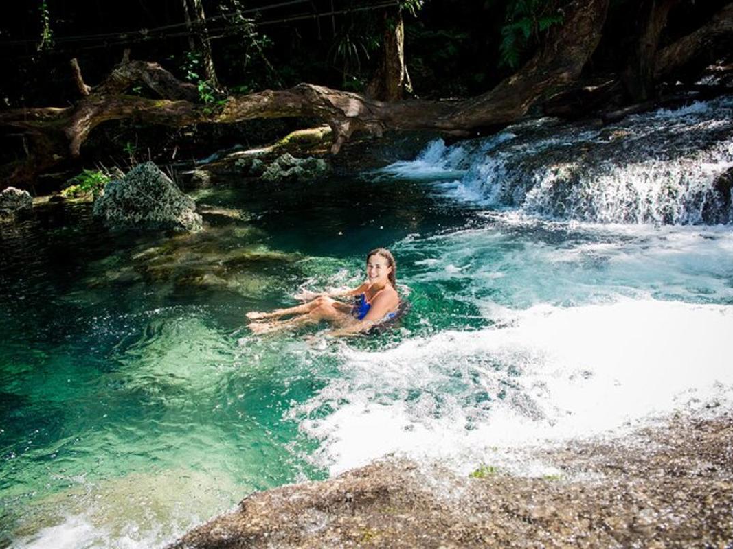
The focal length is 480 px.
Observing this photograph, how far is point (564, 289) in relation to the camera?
18.4 ft

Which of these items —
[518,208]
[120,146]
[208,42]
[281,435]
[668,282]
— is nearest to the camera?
[281,435]

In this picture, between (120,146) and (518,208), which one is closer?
(518,208)

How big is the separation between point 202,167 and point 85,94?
899 cm

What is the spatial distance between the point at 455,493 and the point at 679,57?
11.1m

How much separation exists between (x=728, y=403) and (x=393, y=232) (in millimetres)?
6095

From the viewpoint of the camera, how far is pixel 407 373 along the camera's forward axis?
416 cm

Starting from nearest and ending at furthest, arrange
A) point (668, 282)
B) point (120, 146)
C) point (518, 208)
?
point (668, 282), point (518, 208), point (120, 146)

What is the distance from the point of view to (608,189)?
25.9 ft

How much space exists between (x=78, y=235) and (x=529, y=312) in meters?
9.17

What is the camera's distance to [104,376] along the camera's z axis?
4.58 m

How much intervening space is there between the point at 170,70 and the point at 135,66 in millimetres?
14518

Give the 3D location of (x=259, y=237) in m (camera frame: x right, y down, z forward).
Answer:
(-1.99, -0.68, 8.83)

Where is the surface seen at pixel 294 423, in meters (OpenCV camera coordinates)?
(-0.57, 1.17, 3.74)

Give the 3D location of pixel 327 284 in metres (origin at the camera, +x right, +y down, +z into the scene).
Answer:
(-0.54, 0.14, 6.54)

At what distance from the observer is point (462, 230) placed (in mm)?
8272

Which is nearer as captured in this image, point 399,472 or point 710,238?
point 399,472

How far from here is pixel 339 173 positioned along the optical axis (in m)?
13.9

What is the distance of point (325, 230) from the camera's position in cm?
905

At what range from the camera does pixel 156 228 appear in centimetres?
977

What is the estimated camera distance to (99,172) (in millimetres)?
14272

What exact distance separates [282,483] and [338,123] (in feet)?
16.6
